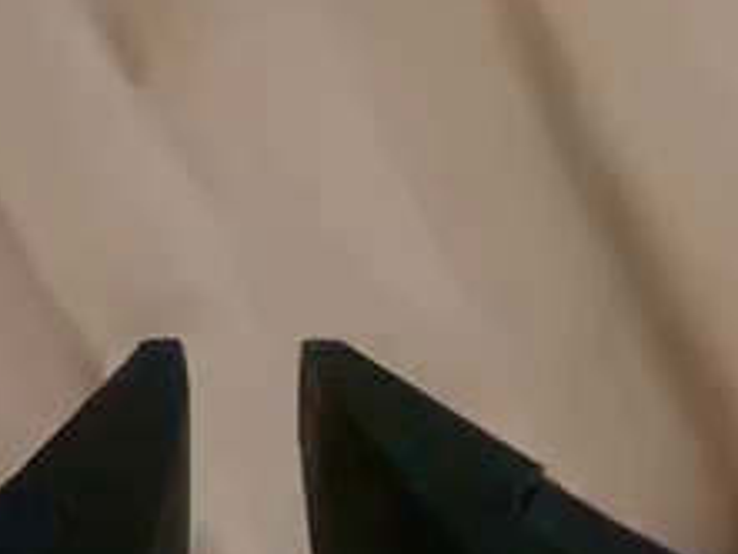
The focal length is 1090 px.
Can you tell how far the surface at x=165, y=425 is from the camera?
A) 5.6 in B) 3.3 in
B)

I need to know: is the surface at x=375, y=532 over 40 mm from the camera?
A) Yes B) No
A)

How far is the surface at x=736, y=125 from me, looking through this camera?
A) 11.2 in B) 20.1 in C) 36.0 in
A)

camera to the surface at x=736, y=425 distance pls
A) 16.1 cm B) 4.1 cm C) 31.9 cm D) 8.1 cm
C)

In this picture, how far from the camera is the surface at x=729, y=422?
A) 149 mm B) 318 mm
B)

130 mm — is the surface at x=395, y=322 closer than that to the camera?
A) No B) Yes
A)

